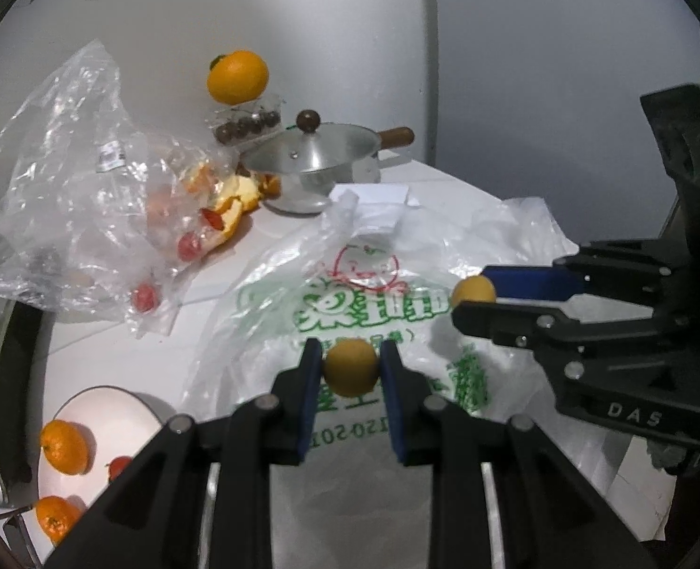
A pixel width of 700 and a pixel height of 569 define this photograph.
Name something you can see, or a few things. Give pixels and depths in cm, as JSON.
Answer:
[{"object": "printed bag", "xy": [374, 302], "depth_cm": 22.8}]

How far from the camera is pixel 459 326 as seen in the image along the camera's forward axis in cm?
13.4

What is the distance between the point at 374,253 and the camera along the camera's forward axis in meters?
0.218

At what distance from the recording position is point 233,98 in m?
0.336

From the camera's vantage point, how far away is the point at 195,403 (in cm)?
16.7

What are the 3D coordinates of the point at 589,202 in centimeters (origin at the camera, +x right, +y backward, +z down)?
(39.4, -33.7, -13.1)

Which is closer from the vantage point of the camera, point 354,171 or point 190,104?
point 354,171

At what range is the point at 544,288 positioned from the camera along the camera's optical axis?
0.420 feet

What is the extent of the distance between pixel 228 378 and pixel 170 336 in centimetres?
8.5

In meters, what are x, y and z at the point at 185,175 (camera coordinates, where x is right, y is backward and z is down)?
(-0.211, -0.309, -0.138)

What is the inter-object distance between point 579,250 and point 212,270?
1.018 ft

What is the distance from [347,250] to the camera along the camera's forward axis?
8.42 inches

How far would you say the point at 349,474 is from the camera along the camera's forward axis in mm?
142

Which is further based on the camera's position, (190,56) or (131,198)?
(190,56)

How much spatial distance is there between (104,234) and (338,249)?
21.6 cm

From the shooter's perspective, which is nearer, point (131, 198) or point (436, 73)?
point (131, 198)

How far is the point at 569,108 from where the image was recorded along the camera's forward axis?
0.911ft

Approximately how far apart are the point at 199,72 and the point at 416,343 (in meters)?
0.542
